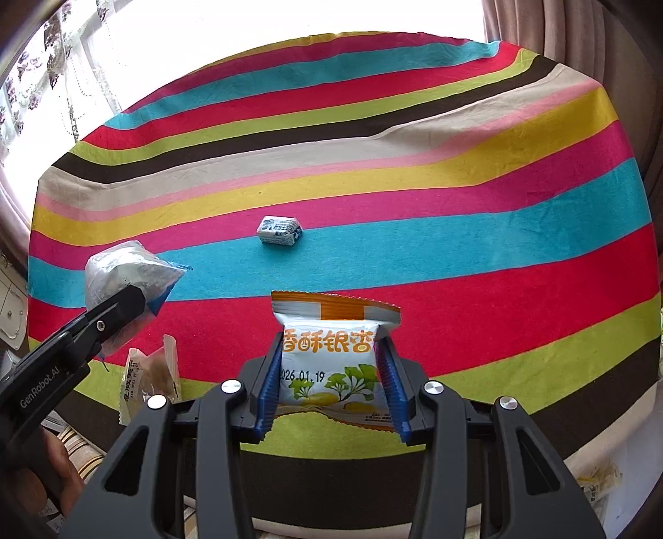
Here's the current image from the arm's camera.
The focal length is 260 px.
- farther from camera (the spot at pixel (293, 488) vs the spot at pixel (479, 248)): the spot at pixel (479, 248)
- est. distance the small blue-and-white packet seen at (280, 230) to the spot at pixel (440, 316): 13.8 cm
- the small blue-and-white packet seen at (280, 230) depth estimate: 20.2 cm
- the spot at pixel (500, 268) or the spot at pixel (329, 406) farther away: the spot at pixel (500, 268)
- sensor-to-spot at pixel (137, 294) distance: 11.7 cm
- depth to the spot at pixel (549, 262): 16.2 cm
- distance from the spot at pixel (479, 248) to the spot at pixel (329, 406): 16.9 cm
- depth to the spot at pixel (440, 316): 15.7 cm
